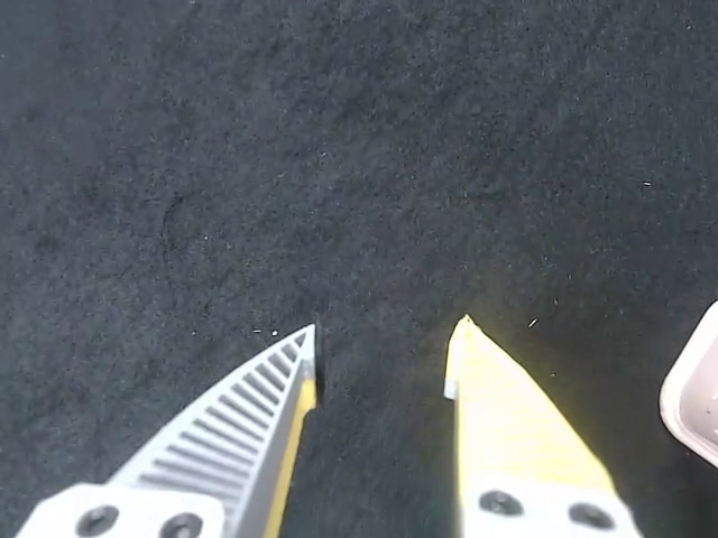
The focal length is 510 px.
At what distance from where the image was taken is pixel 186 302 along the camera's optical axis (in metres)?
0.214

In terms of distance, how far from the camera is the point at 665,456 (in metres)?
0.219

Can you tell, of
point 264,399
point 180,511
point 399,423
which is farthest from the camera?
point 399,423

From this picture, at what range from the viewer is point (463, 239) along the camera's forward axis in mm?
225

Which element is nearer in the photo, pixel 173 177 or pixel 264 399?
pixel 264 399

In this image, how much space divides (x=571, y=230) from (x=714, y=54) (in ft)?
0.382

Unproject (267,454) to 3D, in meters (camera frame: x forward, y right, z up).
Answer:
(0.089, -0.014, -0.033)

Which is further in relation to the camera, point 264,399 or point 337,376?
point 337,376

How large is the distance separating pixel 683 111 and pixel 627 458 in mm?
161

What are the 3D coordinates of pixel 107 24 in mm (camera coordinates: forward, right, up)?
(226, -106, 105)

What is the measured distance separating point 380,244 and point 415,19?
107mm

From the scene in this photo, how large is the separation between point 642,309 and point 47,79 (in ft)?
0.914

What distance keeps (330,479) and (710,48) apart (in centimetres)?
26.7

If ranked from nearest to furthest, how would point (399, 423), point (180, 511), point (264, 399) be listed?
point (180, 511), point (264, 399), point (399, 423)

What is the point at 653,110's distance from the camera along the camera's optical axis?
0.783ft

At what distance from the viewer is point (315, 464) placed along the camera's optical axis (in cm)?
21.0

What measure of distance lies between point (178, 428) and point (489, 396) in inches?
2.37

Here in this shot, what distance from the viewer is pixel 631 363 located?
223 mm

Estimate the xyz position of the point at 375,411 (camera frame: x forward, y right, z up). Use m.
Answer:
(0.214, 0.012, -0.063)

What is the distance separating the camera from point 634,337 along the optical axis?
0.736 feet

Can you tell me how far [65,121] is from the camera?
220 mm

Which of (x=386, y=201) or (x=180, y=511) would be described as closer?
(x=180, y=511)

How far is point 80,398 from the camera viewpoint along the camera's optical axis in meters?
0.207
